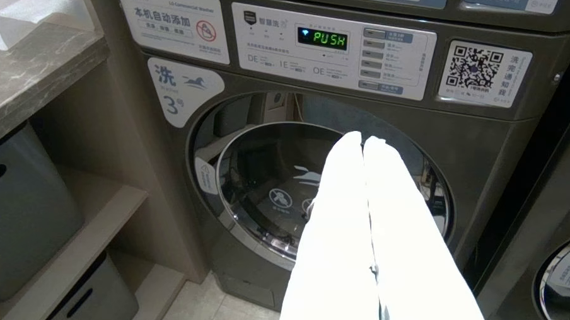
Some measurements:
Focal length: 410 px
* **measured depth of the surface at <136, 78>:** 0.78 m.
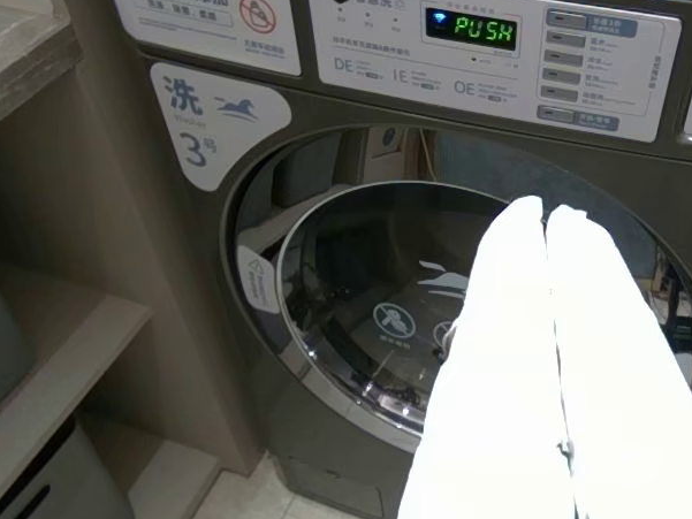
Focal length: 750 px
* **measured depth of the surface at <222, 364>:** 1.14 m.
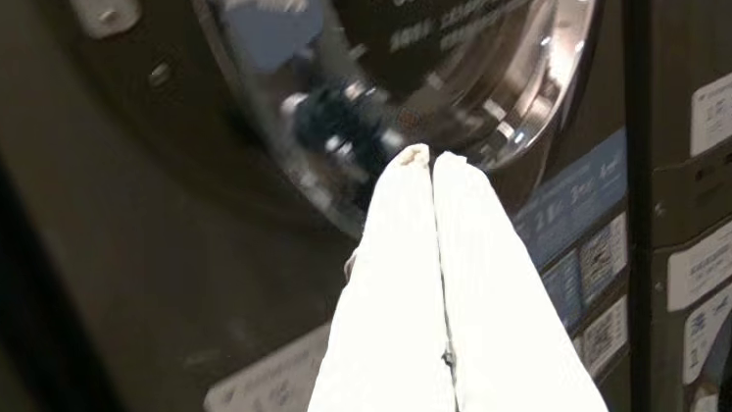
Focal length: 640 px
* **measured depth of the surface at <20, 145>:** 0.39 m.
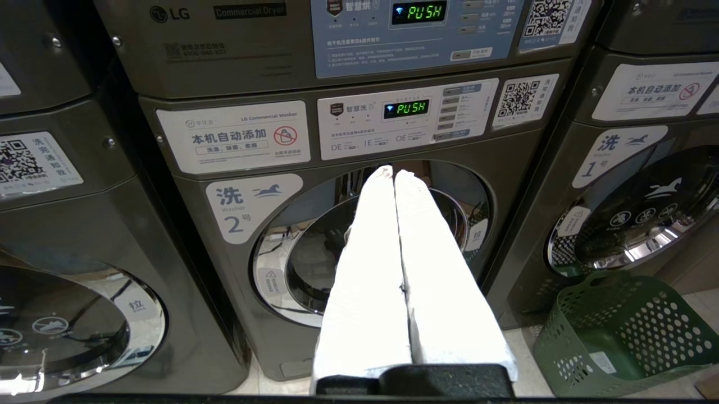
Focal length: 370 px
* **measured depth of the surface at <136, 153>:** 0.56 m.
